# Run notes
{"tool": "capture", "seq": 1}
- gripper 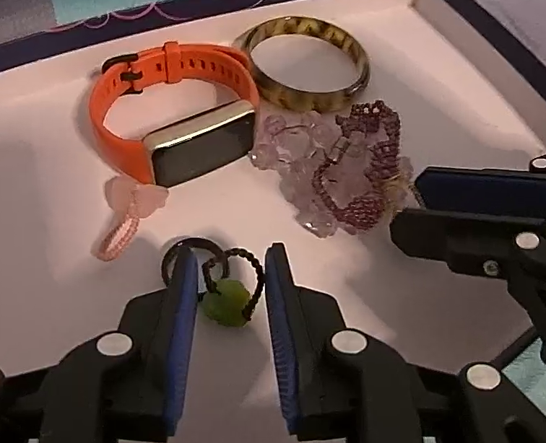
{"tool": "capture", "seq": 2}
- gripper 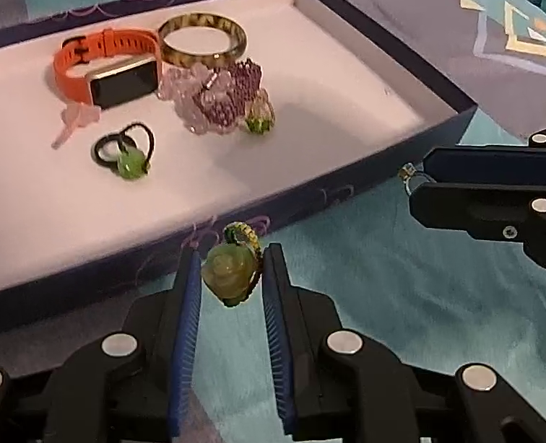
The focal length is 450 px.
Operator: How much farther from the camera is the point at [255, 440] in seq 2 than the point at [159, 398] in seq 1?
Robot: 7.4 centimetres.
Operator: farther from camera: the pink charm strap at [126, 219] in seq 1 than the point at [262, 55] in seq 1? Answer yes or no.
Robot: No.
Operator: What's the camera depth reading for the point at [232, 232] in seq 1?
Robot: Approximately 15.5 centimetres.
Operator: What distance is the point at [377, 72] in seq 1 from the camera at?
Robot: Approximately 20.8 centimetres.
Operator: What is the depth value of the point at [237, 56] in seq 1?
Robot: Approximately 17.7 centimetres.
